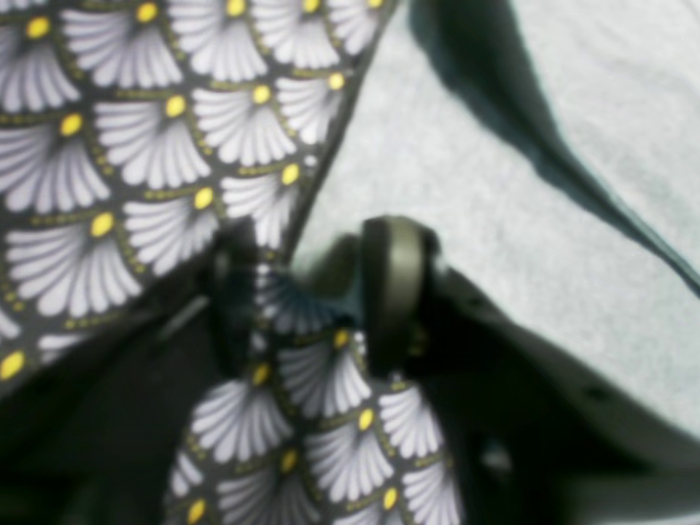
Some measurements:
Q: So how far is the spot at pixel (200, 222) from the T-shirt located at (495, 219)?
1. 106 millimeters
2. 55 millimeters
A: 1. 106 millimeters
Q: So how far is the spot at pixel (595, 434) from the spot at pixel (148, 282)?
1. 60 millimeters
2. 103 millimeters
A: 2. 103 millimeters
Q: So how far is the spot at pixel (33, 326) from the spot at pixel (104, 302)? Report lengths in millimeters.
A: 17 millimeters
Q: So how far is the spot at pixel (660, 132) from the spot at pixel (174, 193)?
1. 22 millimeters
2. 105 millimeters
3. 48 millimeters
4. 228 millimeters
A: 4. 228 millimeters
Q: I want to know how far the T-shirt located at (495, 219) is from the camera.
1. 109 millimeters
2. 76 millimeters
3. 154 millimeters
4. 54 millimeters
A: 3. 154 millimeters
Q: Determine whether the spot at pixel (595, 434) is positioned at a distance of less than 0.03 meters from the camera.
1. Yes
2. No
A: 2. No
